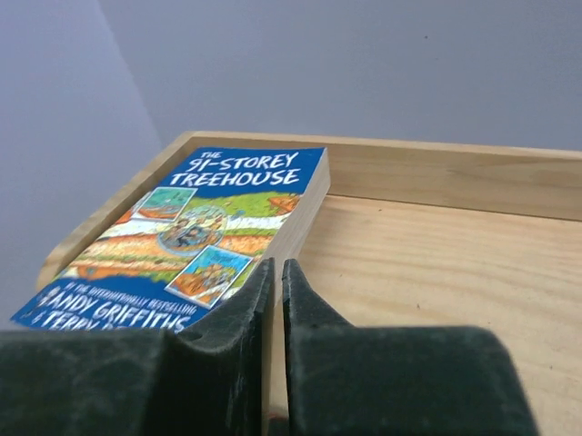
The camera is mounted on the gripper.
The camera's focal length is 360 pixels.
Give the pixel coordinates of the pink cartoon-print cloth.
Pink cartoon-print cloth not visible
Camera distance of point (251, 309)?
Approx. 92 millimetres
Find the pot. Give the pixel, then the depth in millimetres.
Not in the image
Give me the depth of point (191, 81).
Approx. 666 millimetres
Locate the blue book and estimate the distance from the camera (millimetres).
(195, 232), 237 millimetres
